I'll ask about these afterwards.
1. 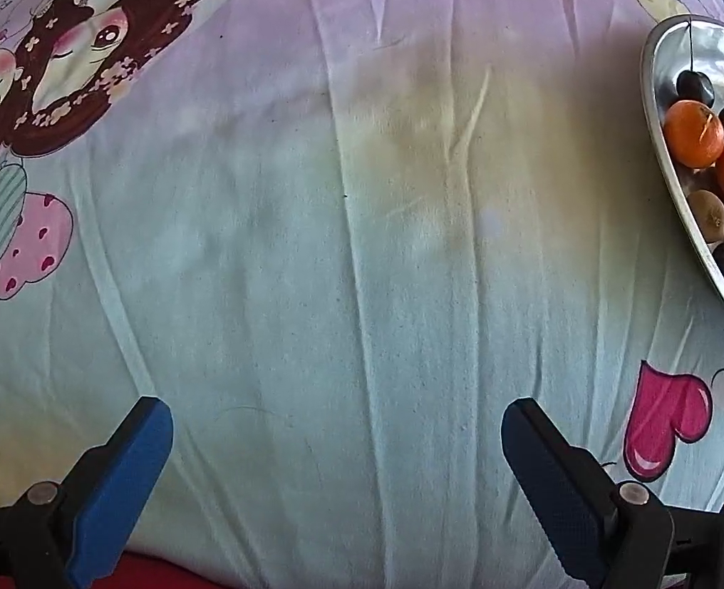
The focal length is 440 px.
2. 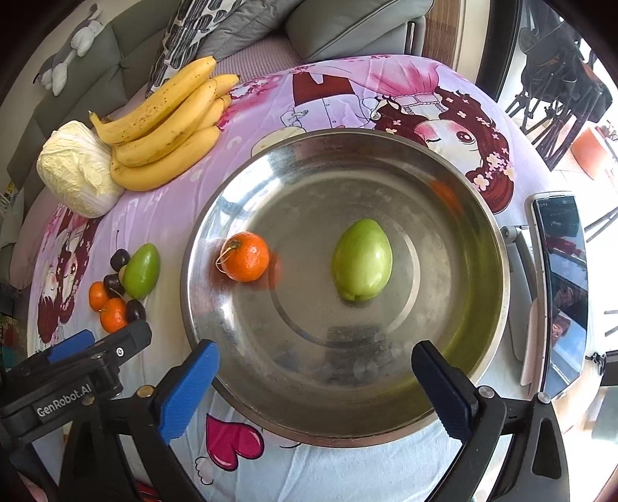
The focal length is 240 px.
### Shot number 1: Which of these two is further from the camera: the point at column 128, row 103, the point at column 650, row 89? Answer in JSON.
{"estimate": "point at column 128, row 103"}

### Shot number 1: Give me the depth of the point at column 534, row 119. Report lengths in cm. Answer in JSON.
{"estimate_cm": 19.5}

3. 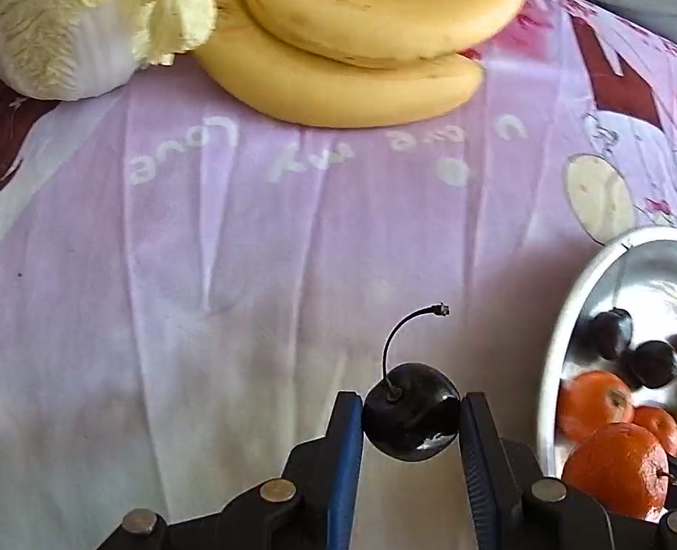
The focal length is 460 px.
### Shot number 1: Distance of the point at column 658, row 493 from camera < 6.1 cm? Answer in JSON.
{"estimate": false}

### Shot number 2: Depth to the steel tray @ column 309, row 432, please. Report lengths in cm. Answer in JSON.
{"estimate_cm": 11.7}

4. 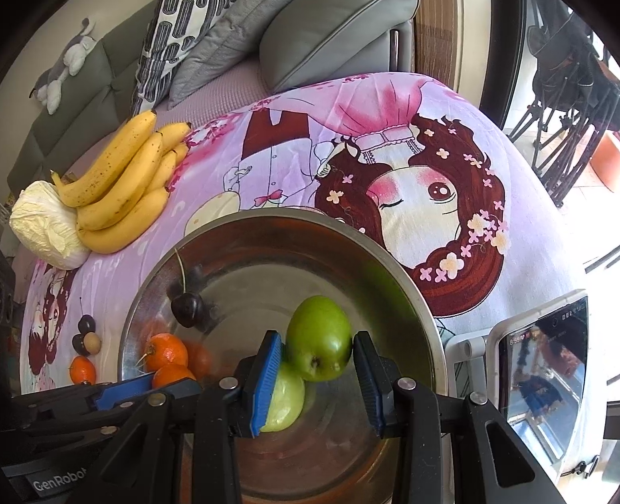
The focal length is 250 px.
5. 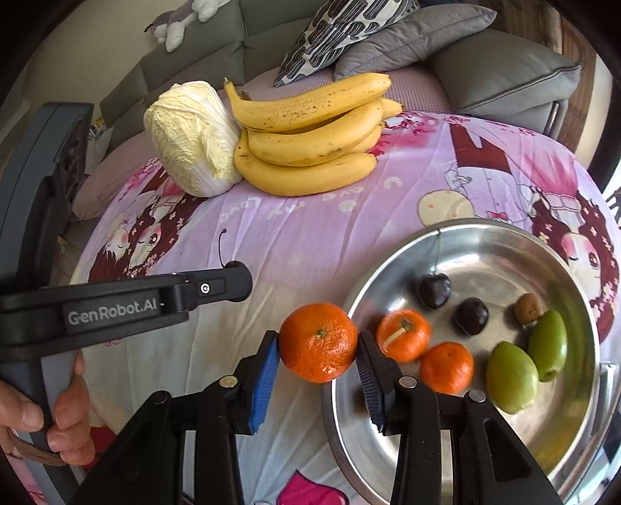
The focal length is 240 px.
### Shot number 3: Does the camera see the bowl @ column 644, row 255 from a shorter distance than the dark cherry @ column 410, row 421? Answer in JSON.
{"estimate": false}

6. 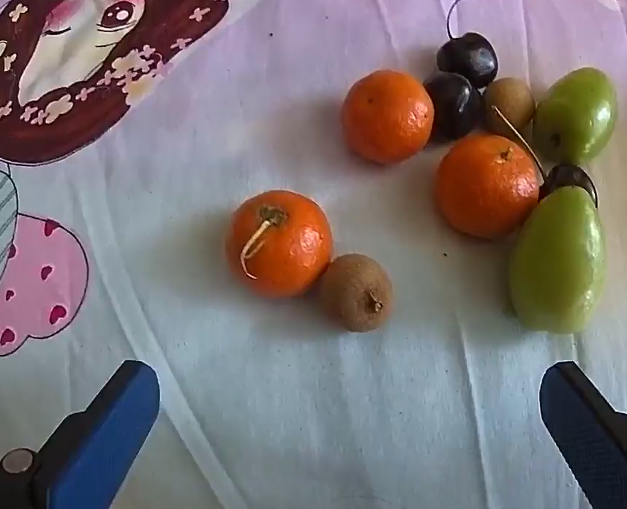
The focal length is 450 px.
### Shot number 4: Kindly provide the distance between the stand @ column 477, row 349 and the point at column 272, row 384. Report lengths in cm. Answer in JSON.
{"estimate_cm": 11.3}

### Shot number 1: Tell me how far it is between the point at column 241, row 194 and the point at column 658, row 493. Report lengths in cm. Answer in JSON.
{"estimate_cm": 23.6}

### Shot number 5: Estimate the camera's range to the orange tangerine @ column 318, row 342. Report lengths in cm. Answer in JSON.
{"estimate_cm": 10.4}

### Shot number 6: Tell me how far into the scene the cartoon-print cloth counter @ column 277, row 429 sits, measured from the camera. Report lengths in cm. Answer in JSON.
{"estimate_cm": 15.2}

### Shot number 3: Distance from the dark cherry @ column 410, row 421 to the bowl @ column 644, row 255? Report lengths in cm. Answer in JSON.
{"estimate_cm": 18.4}

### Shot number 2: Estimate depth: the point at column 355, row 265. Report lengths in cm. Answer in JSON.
{"estimate_cm": 14.1}

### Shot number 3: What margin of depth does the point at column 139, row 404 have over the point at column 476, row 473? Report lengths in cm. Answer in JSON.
{"estimate_cm": 7.3}

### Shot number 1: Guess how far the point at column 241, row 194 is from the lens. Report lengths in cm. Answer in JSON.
{"estimate_cm": 19.1}

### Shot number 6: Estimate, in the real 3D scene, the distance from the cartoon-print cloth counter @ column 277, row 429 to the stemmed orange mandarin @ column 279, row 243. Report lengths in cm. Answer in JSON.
{"estimate_cm": 6.7}

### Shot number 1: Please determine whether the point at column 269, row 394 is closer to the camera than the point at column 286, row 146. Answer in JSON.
{"estimate": true}

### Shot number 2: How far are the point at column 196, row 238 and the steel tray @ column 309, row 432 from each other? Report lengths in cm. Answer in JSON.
{"estimate_cm": 16.0}

